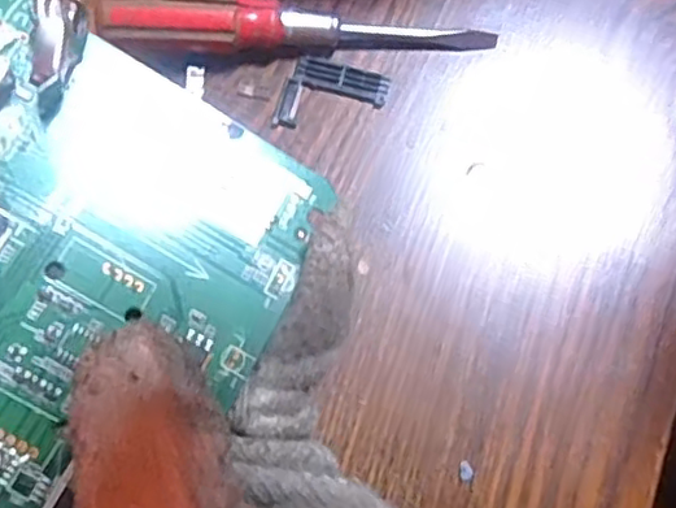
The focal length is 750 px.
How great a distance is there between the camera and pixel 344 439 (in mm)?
256

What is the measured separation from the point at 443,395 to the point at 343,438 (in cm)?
3.6

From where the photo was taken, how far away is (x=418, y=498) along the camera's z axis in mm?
252

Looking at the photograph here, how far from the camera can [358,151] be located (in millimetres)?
271

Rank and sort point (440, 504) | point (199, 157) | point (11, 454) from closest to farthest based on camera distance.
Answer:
point (11, 454) < point (199, 157) < point (440, 504)

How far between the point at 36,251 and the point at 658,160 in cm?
21.3

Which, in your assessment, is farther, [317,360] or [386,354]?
[386,354]

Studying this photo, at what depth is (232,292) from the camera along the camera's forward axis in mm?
169

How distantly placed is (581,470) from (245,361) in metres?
0.140

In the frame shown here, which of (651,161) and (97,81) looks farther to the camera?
(651,161)

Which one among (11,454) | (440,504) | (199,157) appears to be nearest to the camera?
(11,454)

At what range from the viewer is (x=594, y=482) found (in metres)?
0.254

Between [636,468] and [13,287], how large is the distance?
20.1cm

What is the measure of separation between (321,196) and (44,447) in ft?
0.260

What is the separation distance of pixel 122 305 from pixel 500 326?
5.52 inches

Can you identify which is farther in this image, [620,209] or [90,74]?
[620,209]

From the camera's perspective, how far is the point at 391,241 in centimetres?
26.5

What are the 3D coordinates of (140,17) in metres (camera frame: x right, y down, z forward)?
(-0.068, -0.081, 0.252)

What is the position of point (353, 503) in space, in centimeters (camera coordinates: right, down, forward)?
(0.4, 6.1, 19.2)

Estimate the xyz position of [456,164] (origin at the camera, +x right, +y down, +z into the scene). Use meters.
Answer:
(0.043, -0.033, 0.271)

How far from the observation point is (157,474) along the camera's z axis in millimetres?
139

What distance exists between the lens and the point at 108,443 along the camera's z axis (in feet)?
0.464

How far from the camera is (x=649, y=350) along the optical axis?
258 millimetres
